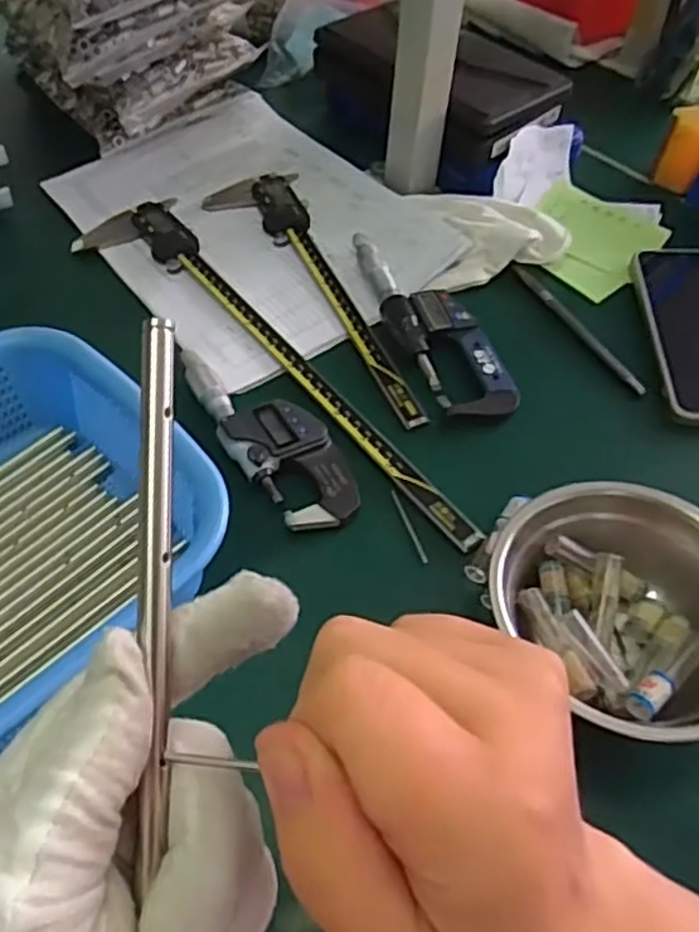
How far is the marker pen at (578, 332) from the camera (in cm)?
53.1
